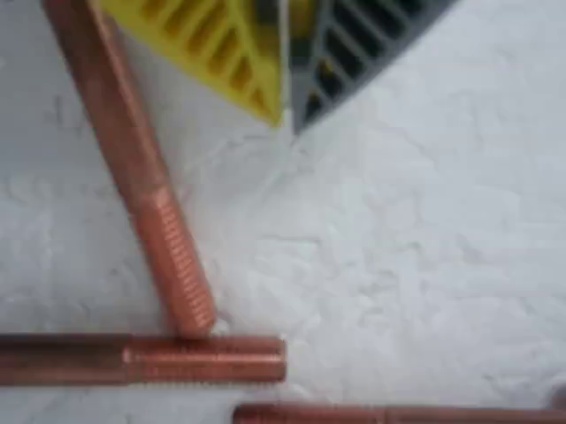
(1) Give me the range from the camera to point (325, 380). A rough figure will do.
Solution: 134 mm
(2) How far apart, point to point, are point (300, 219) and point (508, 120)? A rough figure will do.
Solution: 73 mm
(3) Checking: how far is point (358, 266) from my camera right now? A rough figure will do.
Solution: 133 mm
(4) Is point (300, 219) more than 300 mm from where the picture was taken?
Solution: no
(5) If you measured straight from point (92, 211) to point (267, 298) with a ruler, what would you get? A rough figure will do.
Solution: 64 mm
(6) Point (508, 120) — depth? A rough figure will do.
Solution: 129 mm
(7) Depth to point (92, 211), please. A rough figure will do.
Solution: 132 mm
